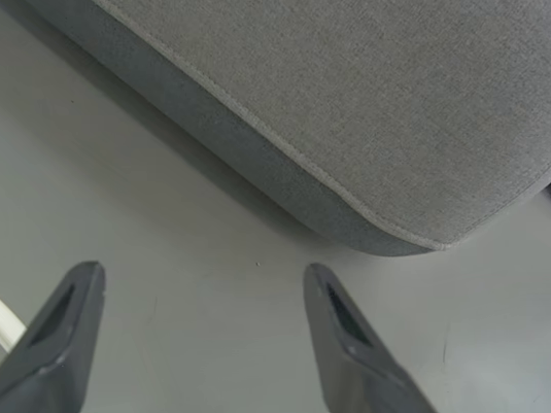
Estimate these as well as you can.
sensor-to-pixel <212, 172> distance - 53 centimeters
direct distance pixel <202, 351>–pixel <173, 227> - 12 centimeters
pixel <202, 351> z-depth - 40 centimeters
closest to lens, pixel <484, 383> or pixel <173, 227> - Pixel <173, 227>
